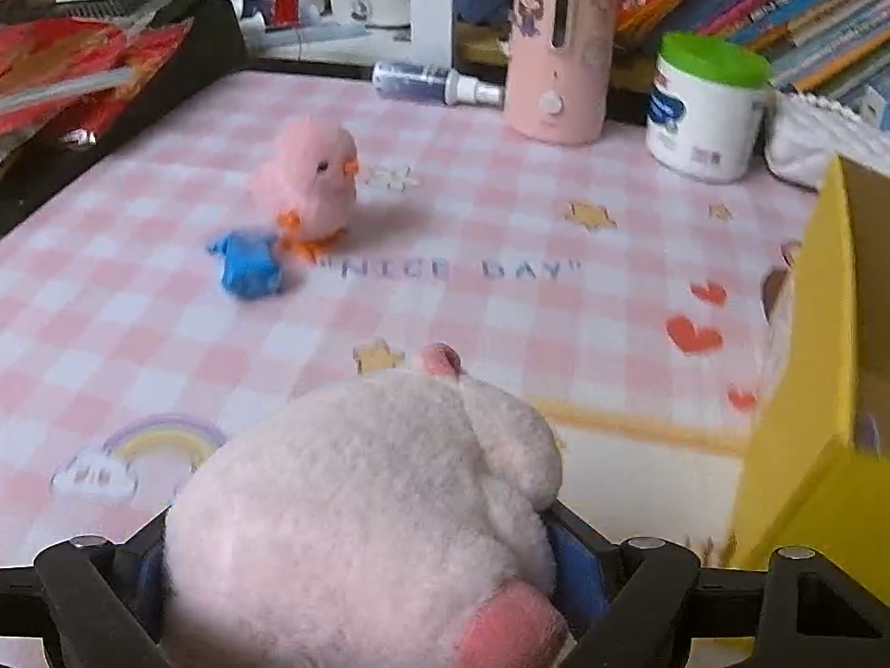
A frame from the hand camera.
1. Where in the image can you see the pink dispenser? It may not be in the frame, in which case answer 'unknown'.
<560, 41>
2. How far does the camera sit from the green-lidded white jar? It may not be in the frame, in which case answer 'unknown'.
0.457m
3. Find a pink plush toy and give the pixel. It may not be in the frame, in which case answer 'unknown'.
<362, 526>
